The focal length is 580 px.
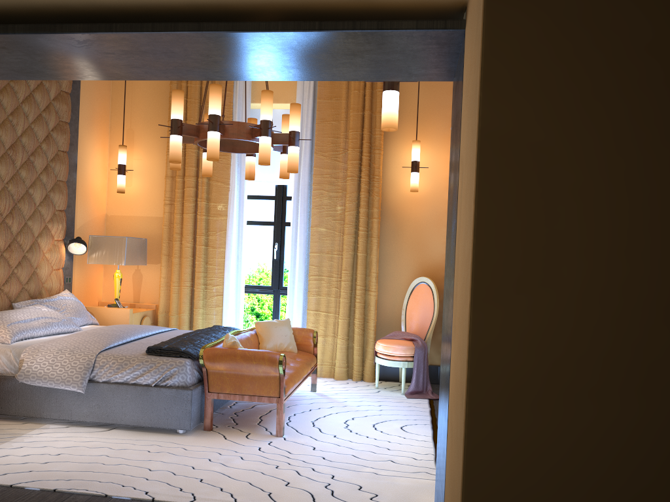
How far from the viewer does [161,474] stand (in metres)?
3.32

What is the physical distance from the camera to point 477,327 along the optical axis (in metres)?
1.49

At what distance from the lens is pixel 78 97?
19.7 feet

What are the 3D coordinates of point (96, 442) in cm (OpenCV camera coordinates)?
(-157, 118, 382)

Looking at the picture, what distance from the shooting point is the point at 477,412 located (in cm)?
149

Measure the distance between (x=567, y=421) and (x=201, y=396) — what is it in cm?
322

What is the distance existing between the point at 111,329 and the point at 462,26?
390 cm

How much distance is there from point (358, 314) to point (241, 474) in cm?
294

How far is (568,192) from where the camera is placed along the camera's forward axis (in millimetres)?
1465

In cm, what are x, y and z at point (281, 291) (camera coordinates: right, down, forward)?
(-62, 33, 671)

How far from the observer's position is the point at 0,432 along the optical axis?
3948 millimetres

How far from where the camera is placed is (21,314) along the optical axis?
4.81m

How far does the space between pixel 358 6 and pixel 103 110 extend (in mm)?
5301

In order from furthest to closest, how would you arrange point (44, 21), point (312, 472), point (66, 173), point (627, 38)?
1. point (66, 173)
2. point (312, 472)
3. point (44, 21)
4. point (627, 38)

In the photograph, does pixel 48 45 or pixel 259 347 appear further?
pixel 259 347

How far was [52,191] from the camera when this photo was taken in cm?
559

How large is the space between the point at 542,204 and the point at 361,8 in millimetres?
1094

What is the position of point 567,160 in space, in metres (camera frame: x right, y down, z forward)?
(0.59, -0.26, 1.47)

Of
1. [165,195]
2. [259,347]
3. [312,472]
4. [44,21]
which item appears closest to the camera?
[44,21]

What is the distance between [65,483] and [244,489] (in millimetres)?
968

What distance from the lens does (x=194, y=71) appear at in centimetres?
263

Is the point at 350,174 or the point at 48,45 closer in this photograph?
the point at 48,45

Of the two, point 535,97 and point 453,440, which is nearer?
point 535,97
